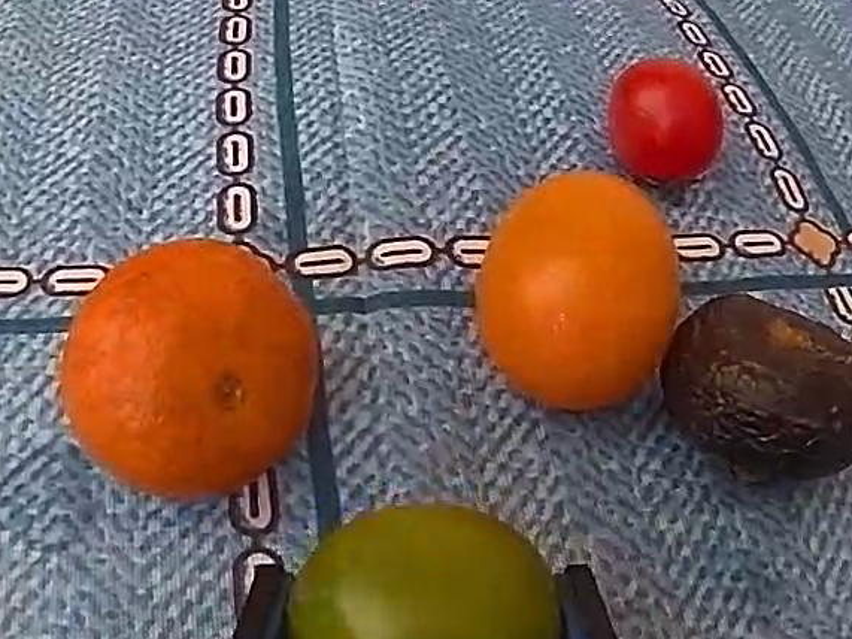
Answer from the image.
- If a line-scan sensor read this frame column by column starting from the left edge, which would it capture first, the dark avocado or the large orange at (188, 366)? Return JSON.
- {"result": "the large orange"}
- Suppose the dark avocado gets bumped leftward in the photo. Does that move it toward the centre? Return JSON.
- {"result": "yes"}
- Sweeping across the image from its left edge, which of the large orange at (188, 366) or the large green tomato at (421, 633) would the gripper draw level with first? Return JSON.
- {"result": "the large orange"}
